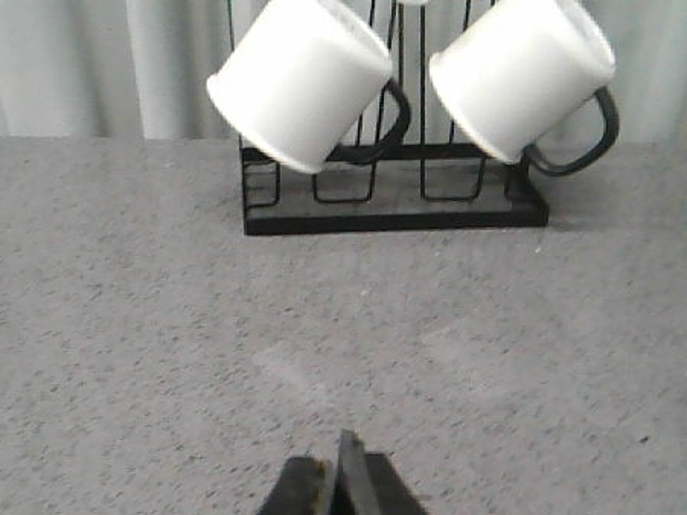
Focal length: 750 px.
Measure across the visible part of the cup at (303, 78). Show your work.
Actual size: about 12.2 cm
Edge pixels: (248, 31), (388, 151)
Size in pixels = sqrt((388 - 248)^2 + (151 - 31)^2) = 184 px
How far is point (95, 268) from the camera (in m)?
0.50
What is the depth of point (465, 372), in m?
0.42
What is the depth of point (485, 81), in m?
0.47
